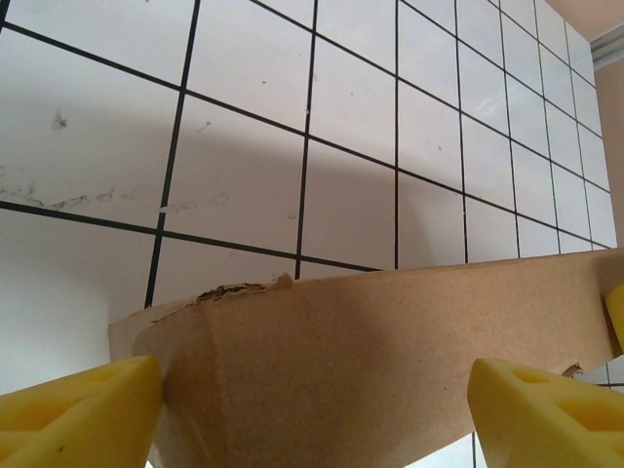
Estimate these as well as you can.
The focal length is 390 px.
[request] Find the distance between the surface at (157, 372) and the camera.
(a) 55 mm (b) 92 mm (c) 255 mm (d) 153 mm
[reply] (b) 92 mm
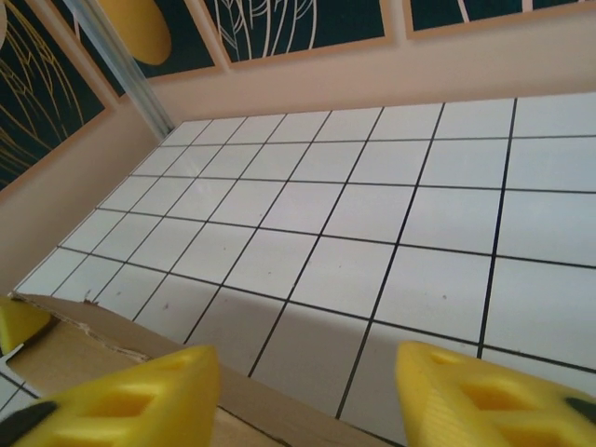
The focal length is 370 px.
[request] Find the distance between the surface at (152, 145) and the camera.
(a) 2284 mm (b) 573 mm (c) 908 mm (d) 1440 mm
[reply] (c) 908 mm
